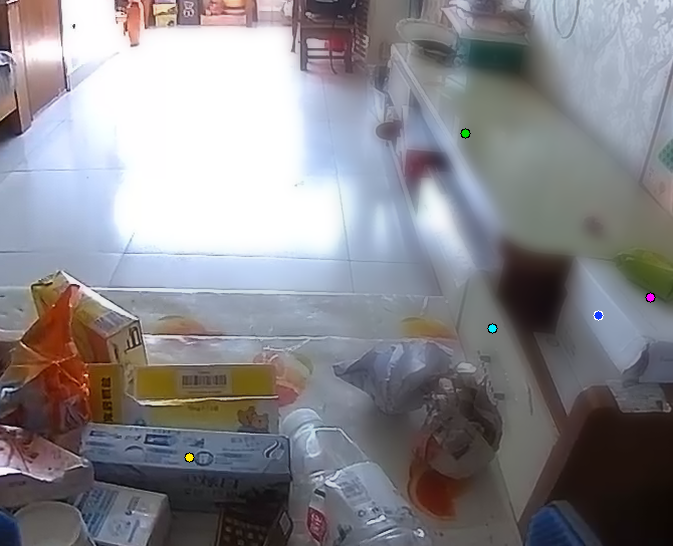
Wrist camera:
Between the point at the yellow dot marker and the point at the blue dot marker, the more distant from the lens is the point at the blue dot marker.
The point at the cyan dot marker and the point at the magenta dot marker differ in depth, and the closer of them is the point at the magenta dot marker.
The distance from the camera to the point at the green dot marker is 1.323 m.
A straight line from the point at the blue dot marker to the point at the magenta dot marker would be 0.096 m long.
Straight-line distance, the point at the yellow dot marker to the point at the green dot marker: 1.094 m.
